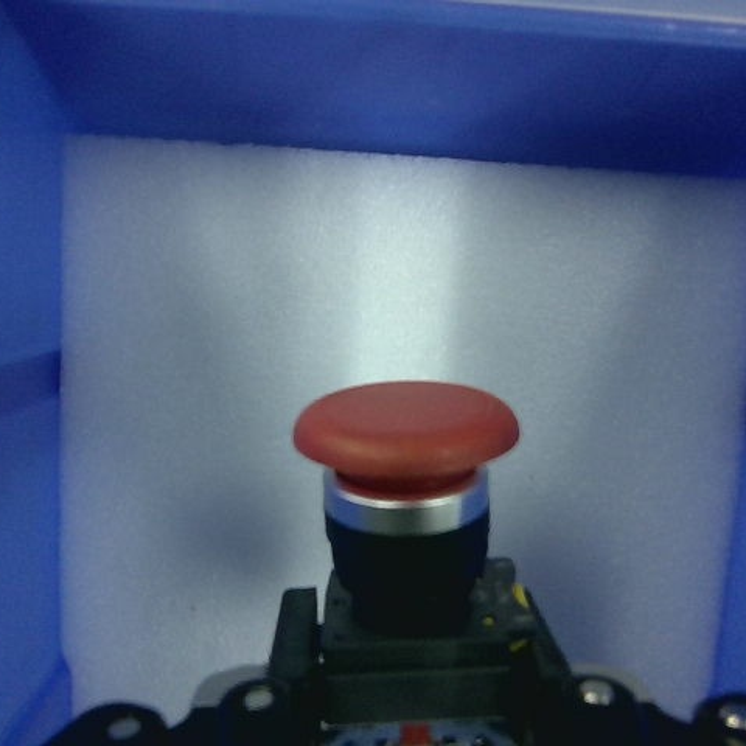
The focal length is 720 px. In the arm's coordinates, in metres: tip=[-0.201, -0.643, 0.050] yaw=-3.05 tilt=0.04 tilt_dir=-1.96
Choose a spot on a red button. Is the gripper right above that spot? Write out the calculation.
Red button: pixel (403, 435)
Spot straight below the gripper: (405, 633)
Gap right in the picture ≈ -0.002 m
Gap up in the picture ≈ 0.048 m
Picture right, in the arm's axes = (cos(yaw), sin(yaw)) = (cos(-3.05), sin(-3.05)) = (-0.996, -0.091)
Picture up, in the arm's axes = (-sin(yaw), cos(yaw)) = (0.091, -0.996)
Move = gap right * picture right + gap up * picture up = -0.002 * (-0.996, -0.091) + 0.048 * (0.091, -0.996) = (0.006, -0.048) m
New position = tip + move = (-0.201, -0.643) + (0.006, -0.048) = (-0.195, -0.691) m
Length of the move = sqrt(0.006^2 + (-0.048)^2) = 0.048 m
Lined up (within 0.02 m)? 0.048 >= 0.02, so no
